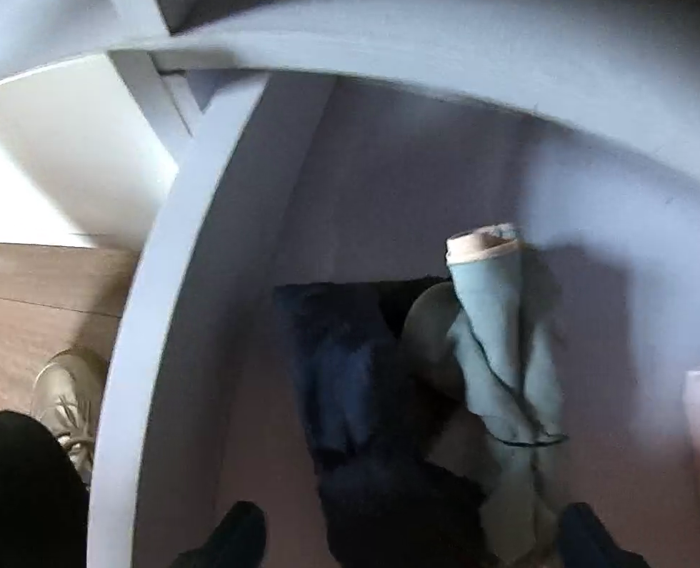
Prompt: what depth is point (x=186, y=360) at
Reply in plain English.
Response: It's about 0.135 m away.

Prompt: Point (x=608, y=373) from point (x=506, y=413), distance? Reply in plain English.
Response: About 0.103 m apart.

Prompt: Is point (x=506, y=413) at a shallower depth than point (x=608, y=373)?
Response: Yes

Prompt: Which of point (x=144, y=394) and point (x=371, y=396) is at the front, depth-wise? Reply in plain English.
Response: Point (x=144, y=394) is nearer the lens.

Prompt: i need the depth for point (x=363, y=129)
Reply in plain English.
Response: I'd say 0.250 m.

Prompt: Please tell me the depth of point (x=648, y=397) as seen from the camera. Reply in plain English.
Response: Estimated at 0.191 m.

